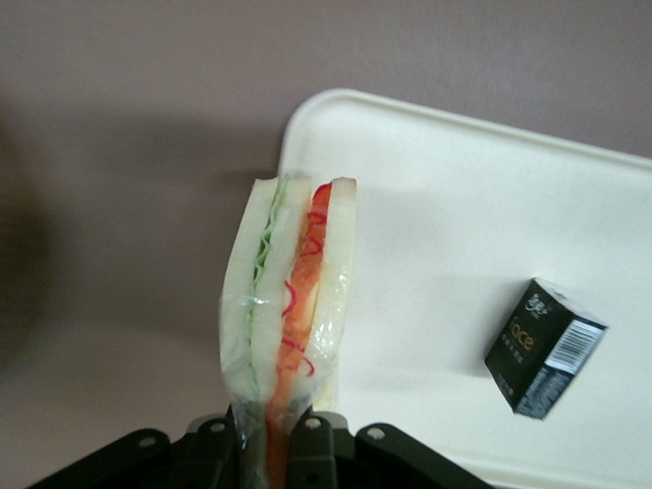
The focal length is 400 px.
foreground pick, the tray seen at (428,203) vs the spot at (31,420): The tray seen at (428,203).
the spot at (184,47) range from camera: 0.231 meters.
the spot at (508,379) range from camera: 0.253 meters.
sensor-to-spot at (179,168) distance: 0.253 meters.
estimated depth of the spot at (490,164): 0.248 meters.
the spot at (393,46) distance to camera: 0.229 meters.
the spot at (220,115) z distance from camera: 0.243 meters.
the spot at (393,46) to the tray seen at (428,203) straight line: 0.096 meters.
